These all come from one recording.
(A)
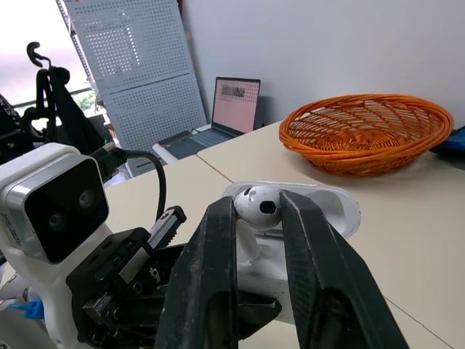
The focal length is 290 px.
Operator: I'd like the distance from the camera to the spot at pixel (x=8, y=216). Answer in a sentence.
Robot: Measured from the camera, the spot at pixel (x=8, y=216) is 11.9cm away.
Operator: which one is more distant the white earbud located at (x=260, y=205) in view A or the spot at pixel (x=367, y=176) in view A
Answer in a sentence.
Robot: Checking the white earbud located at (x=260, y=205) in view A against the spot at pixel (x=367, y=176) in view A, the farther from the camera turns out to be the spot at pixel (x=367, y=176) in view A.
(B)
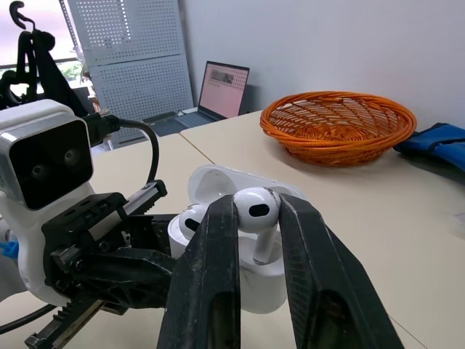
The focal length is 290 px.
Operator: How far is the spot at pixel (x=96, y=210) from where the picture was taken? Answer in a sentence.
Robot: In camera coordinates, the spot at pixel (x=96, y=210) has a depth of 15.1cm.
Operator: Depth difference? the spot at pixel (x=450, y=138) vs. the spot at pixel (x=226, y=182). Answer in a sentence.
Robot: In this image, the spot at pixel (x=450, y=138) is behind the spot at pixel (x=226, y=182) by roughly 33.5cm.
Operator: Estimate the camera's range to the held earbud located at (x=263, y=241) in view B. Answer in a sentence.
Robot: The image puts the held earbud located at (x=263, y=241) in view B at a depth of 10.6cm.
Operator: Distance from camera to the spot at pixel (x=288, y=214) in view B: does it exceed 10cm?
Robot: No
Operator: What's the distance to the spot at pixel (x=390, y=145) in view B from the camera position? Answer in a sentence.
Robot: From where the picture was taken, the spot at pixel (x=390, y=145) in view B is about 45.4cm away.
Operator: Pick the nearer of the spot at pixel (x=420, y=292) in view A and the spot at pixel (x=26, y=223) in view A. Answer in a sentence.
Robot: For the spot at pixel (x=420, y=292) in view A versus the spot at pixel (x=26, y=223) in view A, closer to the camera is the spot at pixel (x=26, y=223) in view A.
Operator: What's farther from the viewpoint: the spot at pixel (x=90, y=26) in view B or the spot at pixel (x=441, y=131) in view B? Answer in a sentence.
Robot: Of the two, the spot at pixel (x=90, y=26) in view B and the spot at pixel (x=441, y=131) in view B, the farther is the spot at pixel (x=90, y=26) in view B.
